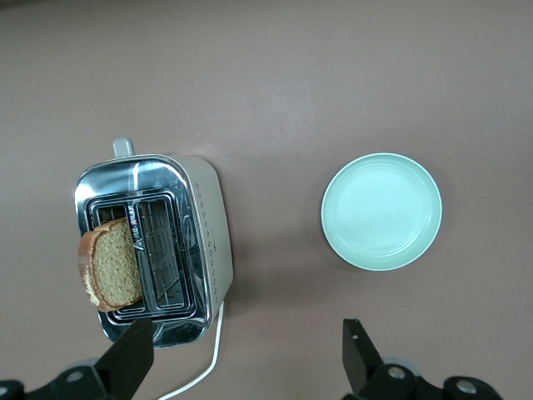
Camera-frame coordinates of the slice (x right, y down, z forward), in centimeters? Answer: (-19.2, 6.0, 37.8)
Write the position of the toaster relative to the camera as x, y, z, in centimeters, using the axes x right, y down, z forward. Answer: (-12.1, -0.4, 39.1)
